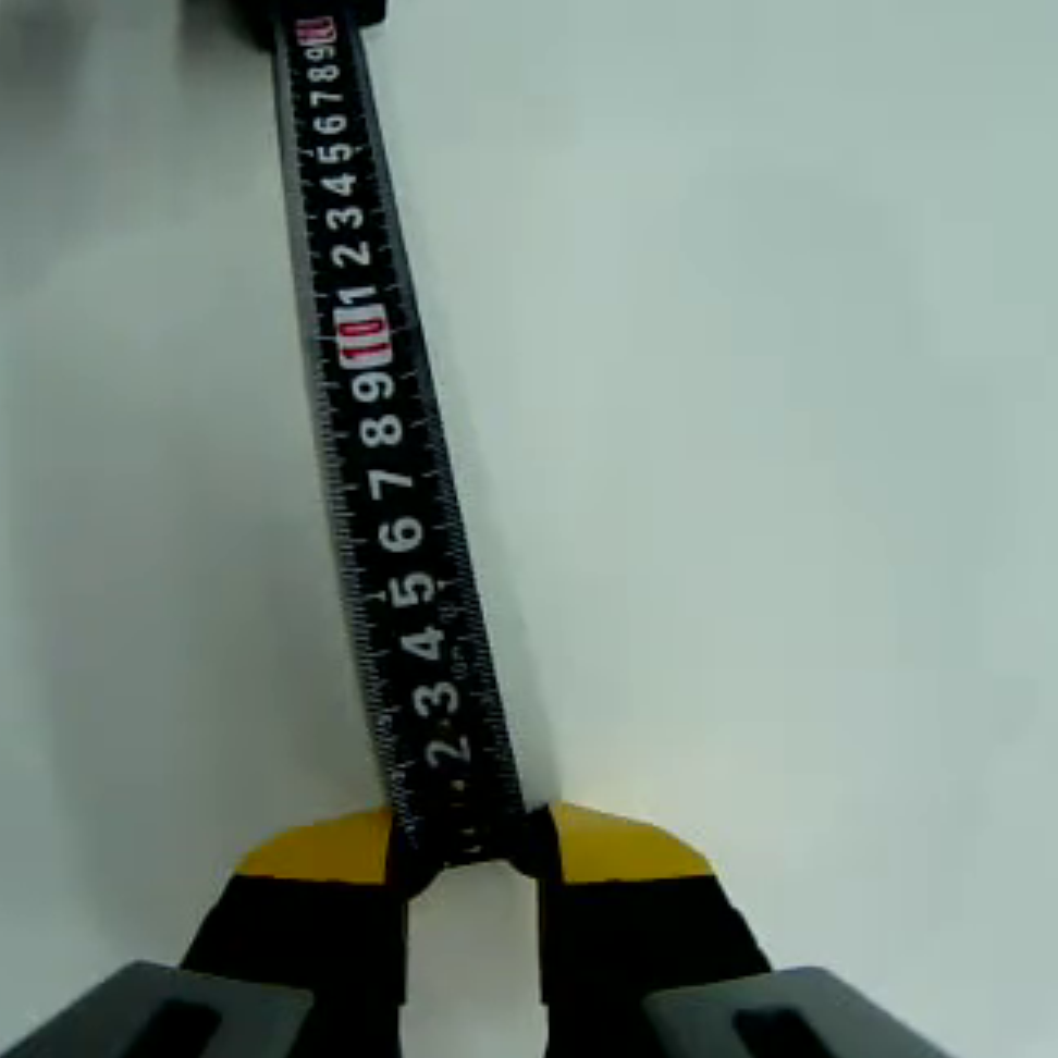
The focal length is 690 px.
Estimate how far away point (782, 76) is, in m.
0.154
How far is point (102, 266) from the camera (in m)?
0.154
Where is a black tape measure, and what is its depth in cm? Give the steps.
Position in the image: (416, 622)
Opposite edges: (320, 451), (441, 425)
Span in the image = sqrt((441 - 320)^2 + (451 - 425)^2) = 124 px
Real span ≈ 2.3 cm
Depth = focal length * real span / span in the image = 690 * 2.3 / 124 = 12.8 cm
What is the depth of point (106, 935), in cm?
12.3
